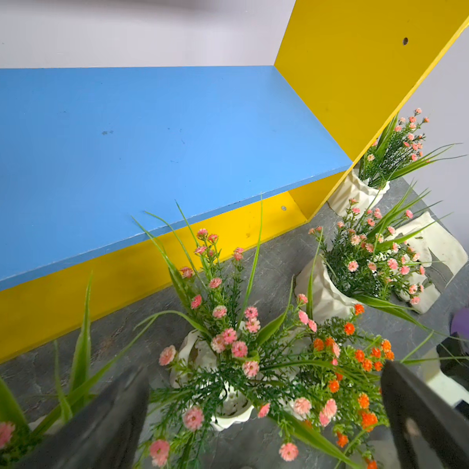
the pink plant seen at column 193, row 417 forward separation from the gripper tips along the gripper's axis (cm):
2.8
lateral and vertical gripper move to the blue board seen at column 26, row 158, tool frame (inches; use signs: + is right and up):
(-7.3, 1.6)
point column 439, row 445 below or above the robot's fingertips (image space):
below
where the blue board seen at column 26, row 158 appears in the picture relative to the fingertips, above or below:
above
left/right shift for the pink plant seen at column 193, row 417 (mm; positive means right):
-39
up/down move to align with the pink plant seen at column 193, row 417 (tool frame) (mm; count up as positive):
-71
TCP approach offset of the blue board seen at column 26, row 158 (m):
0.149
